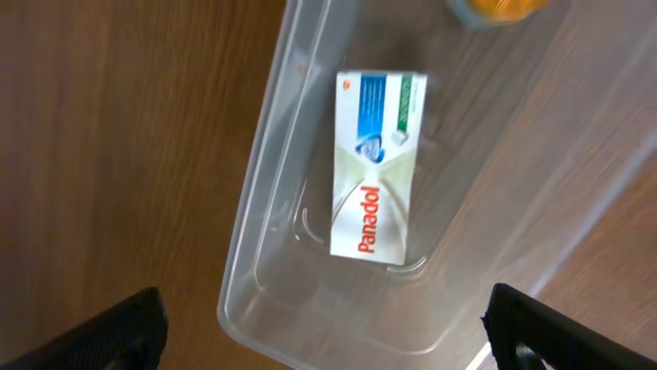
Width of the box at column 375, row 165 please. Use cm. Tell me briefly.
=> The physical width of the box at column 375, row 165 comes out to 5.0 cm.
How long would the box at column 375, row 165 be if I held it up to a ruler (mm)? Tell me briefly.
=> A ruler laid along the box at column 375, row 165 would read about 123 mm.
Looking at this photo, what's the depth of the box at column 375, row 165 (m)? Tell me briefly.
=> The distance between the lens and the box at column 375, row 165 is 0.210 m.
